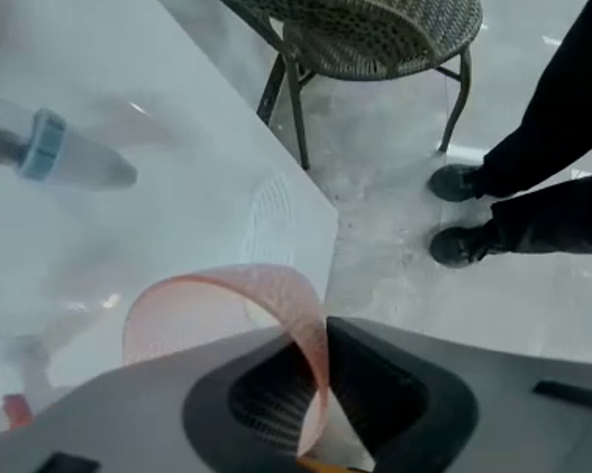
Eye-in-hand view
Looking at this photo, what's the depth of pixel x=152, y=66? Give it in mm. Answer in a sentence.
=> Looking through the camera, pixel x=152, y=66 is about 103 mm away.
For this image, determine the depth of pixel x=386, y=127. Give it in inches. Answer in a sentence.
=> The range from the camera to pixel x=386, y=127 is 26.6 in.
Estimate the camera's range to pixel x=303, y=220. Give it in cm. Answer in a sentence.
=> The camera is separated from pixel x=303, y=220 by 39.0 cm.
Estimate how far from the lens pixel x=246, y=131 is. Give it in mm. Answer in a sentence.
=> Pixel x=246, y=131 sits 199 mm from the camera.
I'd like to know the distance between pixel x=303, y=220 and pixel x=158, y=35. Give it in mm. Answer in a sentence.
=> The actual distance between pixel x=303, y=220 and pixel x=158, y=35 is close to 321 mm.
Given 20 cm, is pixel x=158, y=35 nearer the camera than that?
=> yes
